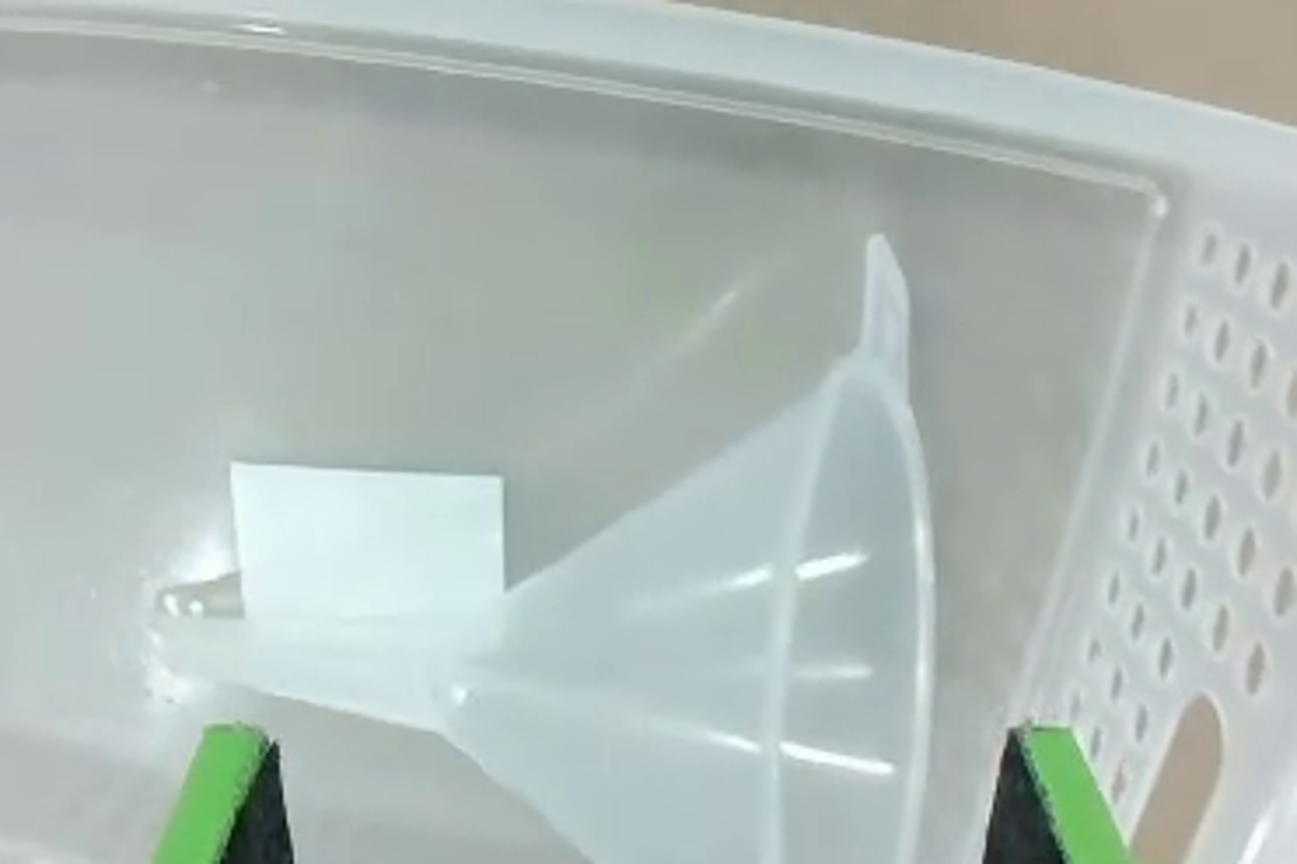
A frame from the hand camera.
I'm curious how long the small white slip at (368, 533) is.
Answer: 5.1 cm
